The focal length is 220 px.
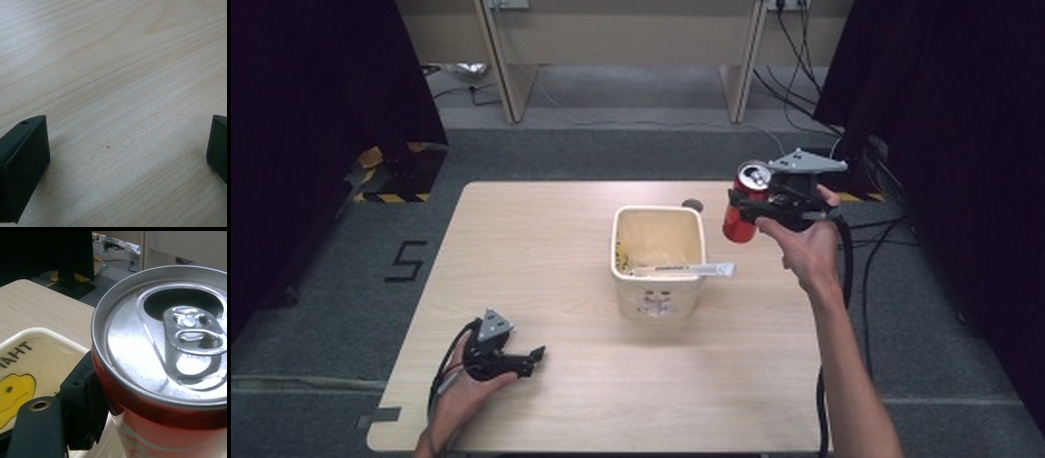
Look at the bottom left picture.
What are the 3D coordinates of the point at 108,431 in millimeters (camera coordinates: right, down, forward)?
(-4, 80, 208)

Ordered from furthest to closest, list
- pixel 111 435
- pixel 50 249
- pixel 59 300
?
pixel 50 249 > pixel 59 300 > pixel 111 435

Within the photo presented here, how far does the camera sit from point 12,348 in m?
0.286

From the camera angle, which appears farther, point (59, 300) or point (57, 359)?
point (59, 300)

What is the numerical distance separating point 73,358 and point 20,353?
66 millimetres

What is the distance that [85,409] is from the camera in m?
0.073

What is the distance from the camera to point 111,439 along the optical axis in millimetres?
224

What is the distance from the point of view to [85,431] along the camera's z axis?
75 millimetres

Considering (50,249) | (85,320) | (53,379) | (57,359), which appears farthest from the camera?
(50,249)

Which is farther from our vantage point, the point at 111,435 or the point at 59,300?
the point at 59,300

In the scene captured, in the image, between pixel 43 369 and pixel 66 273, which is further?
pixel 66 273

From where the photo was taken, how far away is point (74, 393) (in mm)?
72

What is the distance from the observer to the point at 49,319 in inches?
21.84

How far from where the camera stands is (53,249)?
150.0cm

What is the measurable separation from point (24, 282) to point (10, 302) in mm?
97

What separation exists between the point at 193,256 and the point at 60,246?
88.8 centimetres

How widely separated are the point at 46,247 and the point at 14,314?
1029mm

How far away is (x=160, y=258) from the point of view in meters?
1.847

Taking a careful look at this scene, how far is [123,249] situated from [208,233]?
3.928ft

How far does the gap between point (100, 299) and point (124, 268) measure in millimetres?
539

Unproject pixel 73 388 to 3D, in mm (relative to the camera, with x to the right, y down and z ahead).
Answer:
(-12, 14, 72)

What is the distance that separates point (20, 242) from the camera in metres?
1.262

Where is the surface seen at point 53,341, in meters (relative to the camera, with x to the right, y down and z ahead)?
(-0.071, -0.004, 0.288)
